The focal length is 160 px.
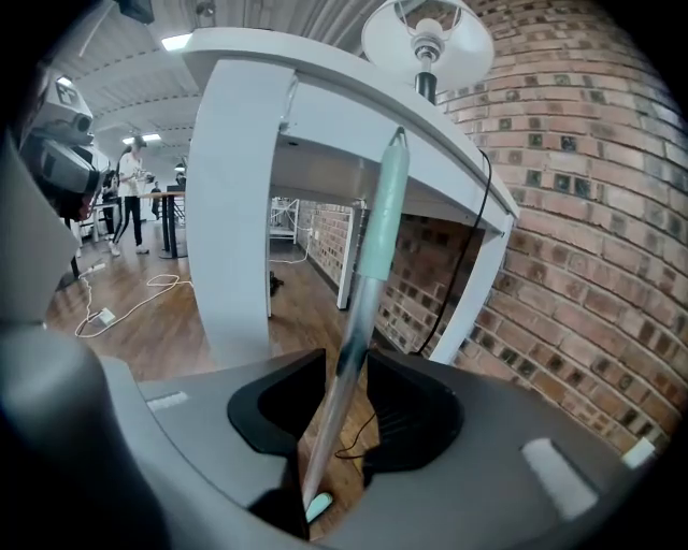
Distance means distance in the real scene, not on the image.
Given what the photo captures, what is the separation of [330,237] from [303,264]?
1.982ft

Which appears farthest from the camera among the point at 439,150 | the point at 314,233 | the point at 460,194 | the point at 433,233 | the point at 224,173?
the point at 314,233

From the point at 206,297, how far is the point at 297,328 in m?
0.852

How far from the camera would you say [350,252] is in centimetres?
98.7

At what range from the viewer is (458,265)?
0.187 metres

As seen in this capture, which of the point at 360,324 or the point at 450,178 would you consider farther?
the point at 450,178

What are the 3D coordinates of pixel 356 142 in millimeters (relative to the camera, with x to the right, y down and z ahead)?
(8, -90, 97)

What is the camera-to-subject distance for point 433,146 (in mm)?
123

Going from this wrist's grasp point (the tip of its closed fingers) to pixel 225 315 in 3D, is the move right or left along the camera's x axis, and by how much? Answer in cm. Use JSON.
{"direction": "left", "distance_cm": 7.9}

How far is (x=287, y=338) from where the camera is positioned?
773 mm

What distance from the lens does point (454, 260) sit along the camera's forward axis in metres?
0.486

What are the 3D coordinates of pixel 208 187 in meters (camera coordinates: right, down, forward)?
(-0.076, -0.046, 0.069)

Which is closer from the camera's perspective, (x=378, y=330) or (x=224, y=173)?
(x=224, y=173)

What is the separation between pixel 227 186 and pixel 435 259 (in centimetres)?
62.1

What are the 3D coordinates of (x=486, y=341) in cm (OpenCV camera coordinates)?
(43.3, 21.8, 38.0)

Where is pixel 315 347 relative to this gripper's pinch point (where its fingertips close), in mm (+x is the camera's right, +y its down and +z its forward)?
(-140, 333, 647)

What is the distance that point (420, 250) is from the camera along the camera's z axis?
0.608 metres

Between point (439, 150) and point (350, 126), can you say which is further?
point (439, 150)

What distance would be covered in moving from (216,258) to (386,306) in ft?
2.588

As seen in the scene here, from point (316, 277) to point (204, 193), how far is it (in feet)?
4.988

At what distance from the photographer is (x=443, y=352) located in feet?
1.379

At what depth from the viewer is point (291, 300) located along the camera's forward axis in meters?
1.125

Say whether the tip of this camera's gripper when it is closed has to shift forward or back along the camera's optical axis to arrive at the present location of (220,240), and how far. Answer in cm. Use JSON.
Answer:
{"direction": "back", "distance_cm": 2.4}

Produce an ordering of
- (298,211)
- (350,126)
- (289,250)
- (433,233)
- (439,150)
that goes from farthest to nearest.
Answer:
1. (298,211)
2. (289,250)
3. (433,233)
4. (439,150)
5. (350,126)

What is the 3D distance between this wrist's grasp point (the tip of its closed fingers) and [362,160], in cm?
14.2

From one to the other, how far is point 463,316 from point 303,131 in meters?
0.501

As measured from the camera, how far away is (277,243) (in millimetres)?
2585
